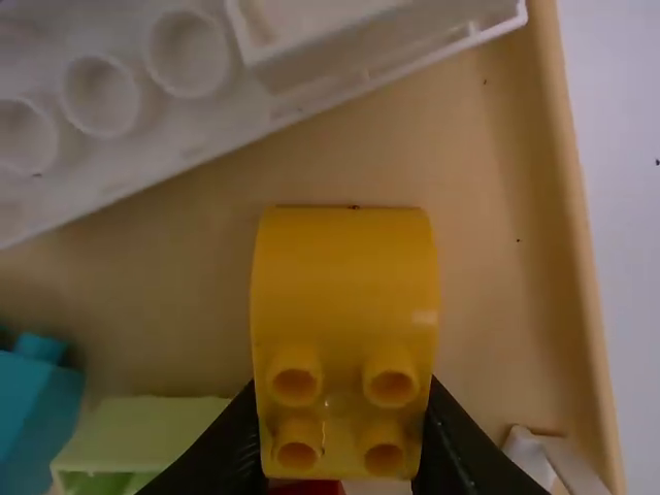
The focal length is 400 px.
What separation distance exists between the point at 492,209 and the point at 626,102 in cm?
3.1

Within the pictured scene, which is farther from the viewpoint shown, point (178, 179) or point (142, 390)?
point (142, 390)

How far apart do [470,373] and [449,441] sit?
3.5cm

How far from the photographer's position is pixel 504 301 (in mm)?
87

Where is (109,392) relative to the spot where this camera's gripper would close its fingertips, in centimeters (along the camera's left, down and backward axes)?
(6.0, 0.2, -0.8)

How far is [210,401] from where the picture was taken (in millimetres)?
93

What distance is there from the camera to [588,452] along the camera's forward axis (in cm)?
9.6

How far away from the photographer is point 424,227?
0.238 ft

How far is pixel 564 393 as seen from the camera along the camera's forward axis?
94 millimetres

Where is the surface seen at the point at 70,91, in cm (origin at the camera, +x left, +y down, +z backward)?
(4.2, -2.5, -6.2)

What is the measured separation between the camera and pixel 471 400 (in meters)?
0.098

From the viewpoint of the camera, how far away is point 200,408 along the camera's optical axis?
91 mm

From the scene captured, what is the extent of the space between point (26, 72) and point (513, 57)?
0.079 m

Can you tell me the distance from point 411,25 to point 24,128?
63mm

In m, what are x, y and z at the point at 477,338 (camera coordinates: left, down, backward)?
(-0.032, 0.020, -0.091)

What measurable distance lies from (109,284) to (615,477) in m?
0.126

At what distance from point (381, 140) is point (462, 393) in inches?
2.48

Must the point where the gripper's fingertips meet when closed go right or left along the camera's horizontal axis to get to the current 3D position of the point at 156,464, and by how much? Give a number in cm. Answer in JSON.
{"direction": "left", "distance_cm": 3.6}

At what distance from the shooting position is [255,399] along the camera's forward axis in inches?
3.04

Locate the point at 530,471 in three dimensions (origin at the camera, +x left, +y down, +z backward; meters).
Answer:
(-0.046, 0.053, -0.096)

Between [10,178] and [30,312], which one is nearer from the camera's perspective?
[10,178]

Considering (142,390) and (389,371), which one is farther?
(142,390)

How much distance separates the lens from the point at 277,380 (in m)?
0.068

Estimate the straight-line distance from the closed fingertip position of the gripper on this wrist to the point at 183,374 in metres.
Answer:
0.040
